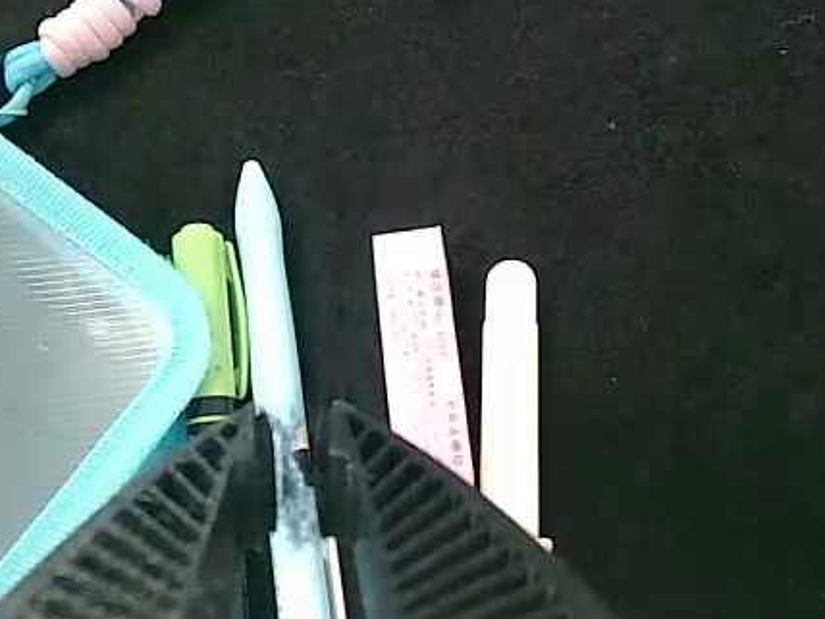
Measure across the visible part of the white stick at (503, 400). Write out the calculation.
Real size ≈ 1.2 cm
Opposite edges: (482, 400), (538, 400)
Size in pixels = 538 - 482 = 56 px
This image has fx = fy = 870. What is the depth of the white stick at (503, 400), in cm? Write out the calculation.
Distance from the camera = focal length · real size / size in pixels = 870 · 1.2 / 56 = 18.6 cm
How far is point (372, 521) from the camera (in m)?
0.112
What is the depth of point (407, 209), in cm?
21.5
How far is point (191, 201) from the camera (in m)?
0.223
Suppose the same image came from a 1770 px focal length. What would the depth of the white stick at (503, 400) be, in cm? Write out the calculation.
Distance from the camera = focal length · real size / size in pixels = 1770 · 1.2 / 56 = 37.9 cm
